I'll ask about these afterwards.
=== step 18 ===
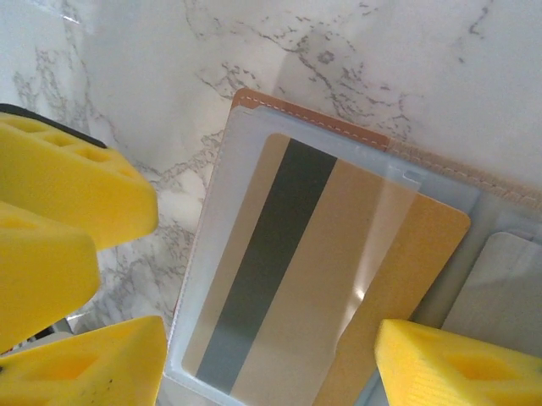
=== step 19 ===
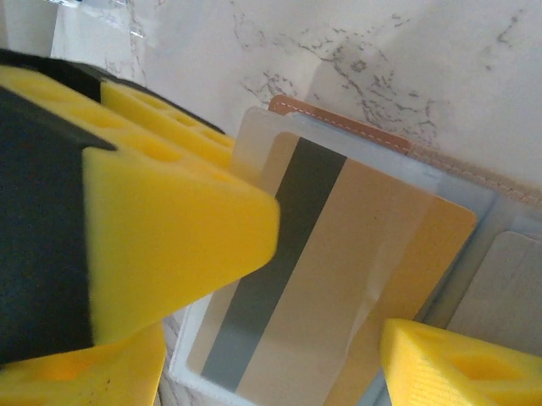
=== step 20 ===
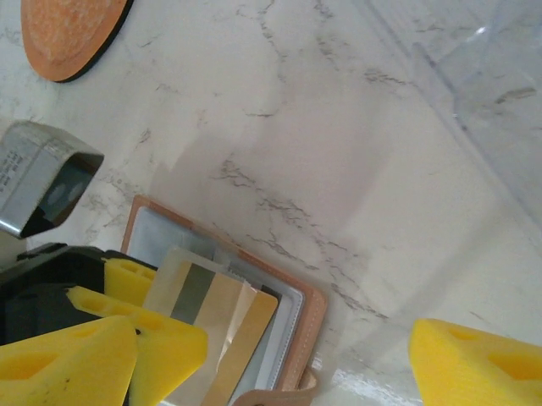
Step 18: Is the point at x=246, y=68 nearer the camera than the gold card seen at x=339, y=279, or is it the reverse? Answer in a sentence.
The gold card seen at x=339, y=279 sits closer.

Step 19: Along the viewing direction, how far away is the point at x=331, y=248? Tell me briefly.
89 mm from the camera.

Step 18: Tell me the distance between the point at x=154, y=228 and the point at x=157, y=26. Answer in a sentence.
It comes to 106 mm.

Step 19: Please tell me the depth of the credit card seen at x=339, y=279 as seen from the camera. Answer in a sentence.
It's roughly 90 mm from the lens.

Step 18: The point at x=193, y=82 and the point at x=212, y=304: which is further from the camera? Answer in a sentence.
The point at x=193, y=82 is further away.

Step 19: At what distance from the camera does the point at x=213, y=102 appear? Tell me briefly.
Approximately 171 mm.

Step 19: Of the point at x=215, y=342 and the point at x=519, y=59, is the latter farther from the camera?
No.

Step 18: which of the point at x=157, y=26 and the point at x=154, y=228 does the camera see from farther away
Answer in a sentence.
It would be the point at x=157, y=26.

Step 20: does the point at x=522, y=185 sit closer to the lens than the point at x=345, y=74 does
Yes.

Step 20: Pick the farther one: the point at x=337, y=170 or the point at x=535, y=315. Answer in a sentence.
The point at x=337, y=170 is more distant.

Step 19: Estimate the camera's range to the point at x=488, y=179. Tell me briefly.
About 85 mm from the camera.

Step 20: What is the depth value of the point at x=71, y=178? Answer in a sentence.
It's roughly 147 mm from the lens.

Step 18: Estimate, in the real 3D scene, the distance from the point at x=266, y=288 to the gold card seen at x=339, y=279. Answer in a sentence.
The distance is about 21 mm.

